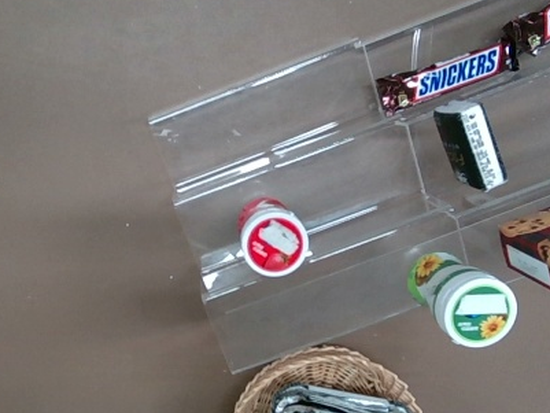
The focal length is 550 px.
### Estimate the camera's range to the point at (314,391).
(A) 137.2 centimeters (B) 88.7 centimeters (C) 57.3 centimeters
(C) 57.3 centimeters

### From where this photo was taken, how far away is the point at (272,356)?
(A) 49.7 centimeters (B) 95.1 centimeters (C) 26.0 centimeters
(A) 49.7 centimeters

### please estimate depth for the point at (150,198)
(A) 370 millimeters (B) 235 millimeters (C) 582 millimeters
(C) 582 millimeters

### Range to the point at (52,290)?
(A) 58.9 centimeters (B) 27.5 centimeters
(A) 58.9 centimeters

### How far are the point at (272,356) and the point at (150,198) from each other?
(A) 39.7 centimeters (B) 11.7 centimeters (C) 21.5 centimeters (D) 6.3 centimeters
(C) 21.5 centimeters

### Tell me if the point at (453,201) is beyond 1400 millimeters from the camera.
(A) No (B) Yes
(A) No

